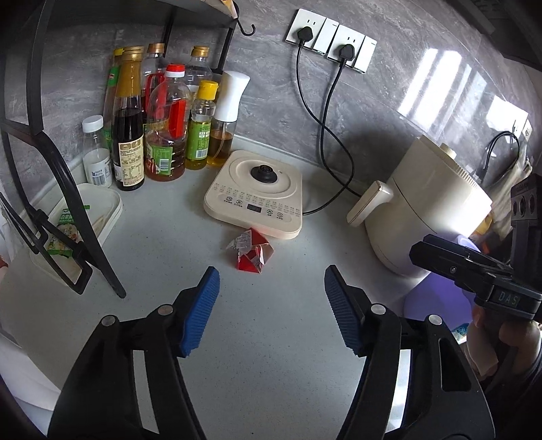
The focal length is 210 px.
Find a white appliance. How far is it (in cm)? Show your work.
Location: (254, 191)
Edges: (215, 179), (302, 208)
Apparent size = sqrt((302 - 215)**2 + (208 - 179)**2) = 92 px
True size ~ 17.0 cm
Distance = focal length * true size / apparent size = 210 * 17.0 / 92 = 38.8 cm
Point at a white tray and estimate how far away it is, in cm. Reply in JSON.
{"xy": [104, 213], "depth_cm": 24.7}
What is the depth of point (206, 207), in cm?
32.3
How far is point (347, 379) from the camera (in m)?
0.20
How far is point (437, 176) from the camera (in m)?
0.26
